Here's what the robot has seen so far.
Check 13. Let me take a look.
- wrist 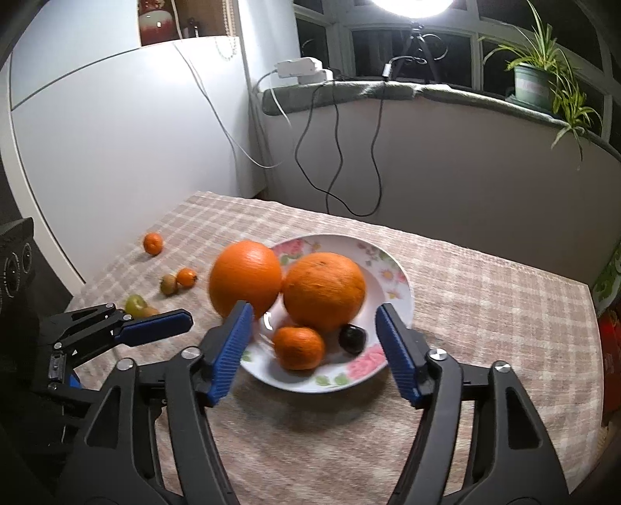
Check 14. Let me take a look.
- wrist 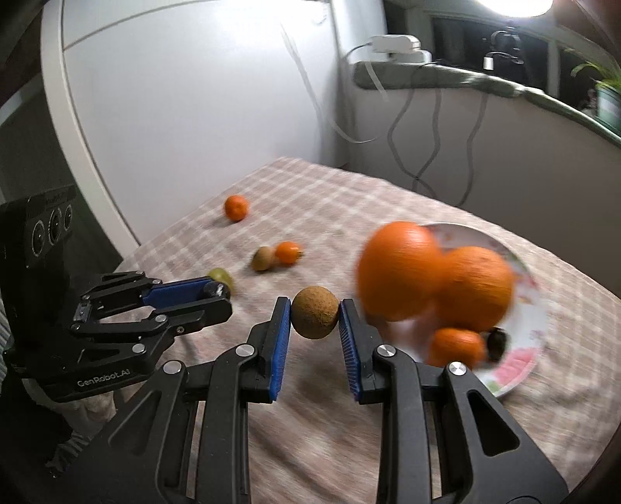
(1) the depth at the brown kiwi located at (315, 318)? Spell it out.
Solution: eleven centimetres
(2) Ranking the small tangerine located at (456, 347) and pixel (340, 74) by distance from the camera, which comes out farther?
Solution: pixel (340, 74)
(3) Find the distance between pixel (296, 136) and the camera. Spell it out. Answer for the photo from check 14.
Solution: fifty-four centimetres
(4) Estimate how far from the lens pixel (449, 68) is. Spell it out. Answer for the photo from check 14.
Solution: thirty-five centimetres
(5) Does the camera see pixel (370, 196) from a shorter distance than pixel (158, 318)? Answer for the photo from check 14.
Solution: no
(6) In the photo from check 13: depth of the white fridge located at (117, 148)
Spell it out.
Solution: thirty-three centimetres
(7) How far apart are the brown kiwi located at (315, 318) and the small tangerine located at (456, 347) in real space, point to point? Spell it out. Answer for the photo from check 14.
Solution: nine centimetres
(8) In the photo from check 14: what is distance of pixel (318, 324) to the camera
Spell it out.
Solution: eleven centimetres
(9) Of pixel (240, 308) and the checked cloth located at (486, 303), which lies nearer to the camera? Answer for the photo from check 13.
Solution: pixel (240, 308)
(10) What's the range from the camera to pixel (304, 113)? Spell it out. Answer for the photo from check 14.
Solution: fifty-three centimetres
